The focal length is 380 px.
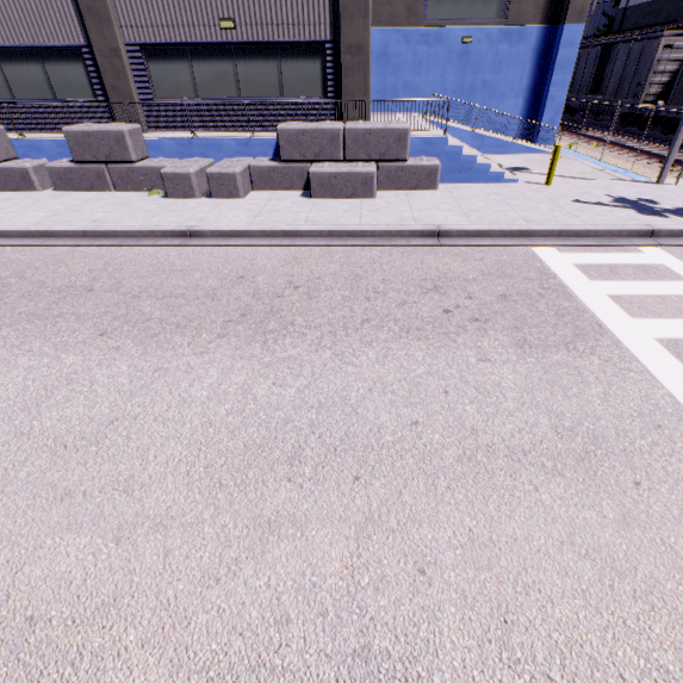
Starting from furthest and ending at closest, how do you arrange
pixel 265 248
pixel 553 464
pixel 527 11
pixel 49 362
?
pixel 527 11 → pixel 265 248 → pixel 49 362 → pixel 553 464

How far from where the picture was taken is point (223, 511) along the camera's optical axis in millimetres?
3510

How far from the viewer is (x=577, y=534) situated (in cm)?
319

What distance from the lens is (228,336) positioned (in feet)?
19.4

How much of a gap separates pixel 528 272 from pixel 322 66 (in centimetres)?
1038

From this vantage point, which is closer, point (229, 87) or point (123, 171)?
point (123, 171)

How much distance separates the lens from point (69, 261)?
8.59 metres

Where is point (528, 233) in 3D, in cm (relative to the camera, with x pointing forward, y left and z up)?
(891, -445, 257)

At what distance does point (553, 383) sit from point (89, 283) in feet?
27.3

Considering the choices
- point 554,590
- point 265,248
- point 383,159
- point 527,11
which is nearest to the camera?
point 554,590

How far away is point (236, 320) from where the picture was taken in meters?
6.33

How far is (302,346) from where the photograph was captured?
5654 millimetres

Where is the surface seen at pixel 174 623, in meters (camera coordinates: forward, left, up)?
(2.79, 1.21, -2.05)

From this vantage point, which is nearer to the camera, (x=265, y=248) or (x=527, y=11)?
(x=265, y=248)

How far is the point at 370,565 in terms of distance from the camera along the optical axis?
306cm

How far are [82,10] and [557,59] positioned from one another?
19731 millimetres

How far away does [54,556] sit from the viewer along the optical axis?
3248 millimetres

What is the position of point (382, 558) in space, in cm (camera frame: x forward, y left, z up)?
(310, -34, -178)

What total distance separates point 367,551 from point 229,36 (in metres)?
15.3

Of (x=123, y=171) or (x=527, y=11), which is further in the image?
(x=527, y=11)

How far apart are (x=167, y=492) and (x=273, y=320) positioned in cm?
321

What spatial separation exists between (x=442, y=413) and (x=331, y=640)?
2514 mm

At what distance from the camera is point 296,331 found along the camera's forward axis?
5.98 metres
